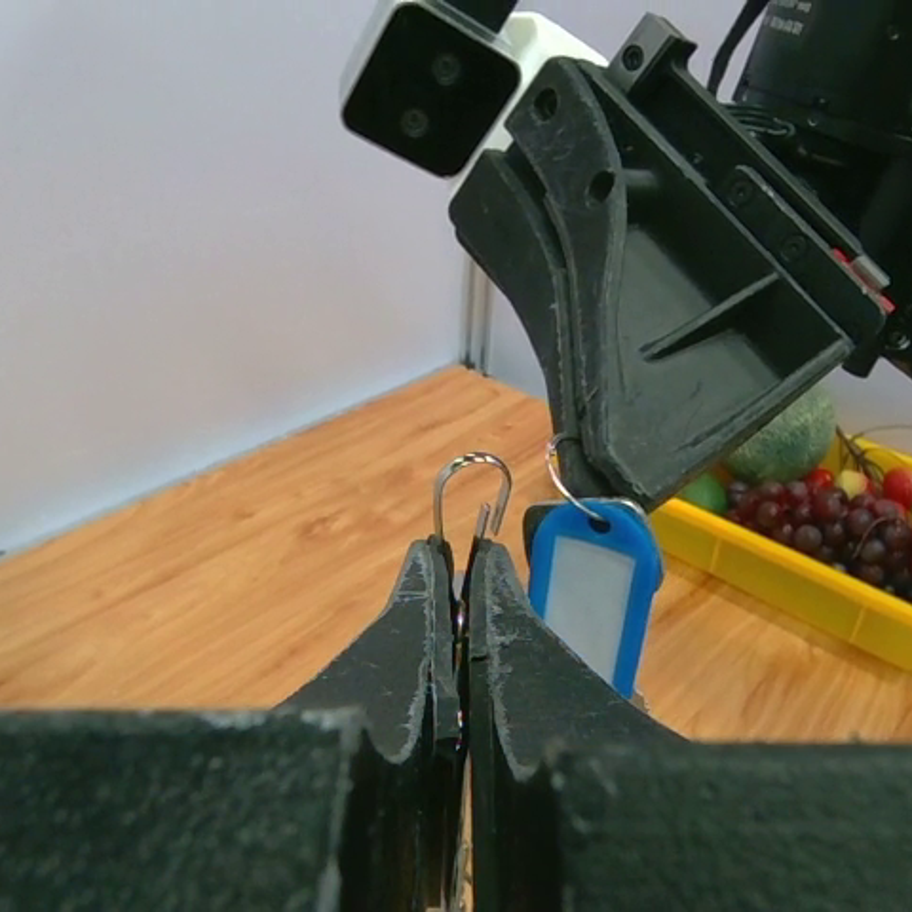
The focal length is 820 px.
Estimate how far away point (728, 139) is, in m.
0.20
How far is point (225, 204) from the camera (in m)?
0.77
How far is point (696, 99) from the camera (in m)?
0.20
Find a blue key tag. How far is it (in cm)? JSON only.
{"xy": [597, 551], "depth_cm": 13.5}
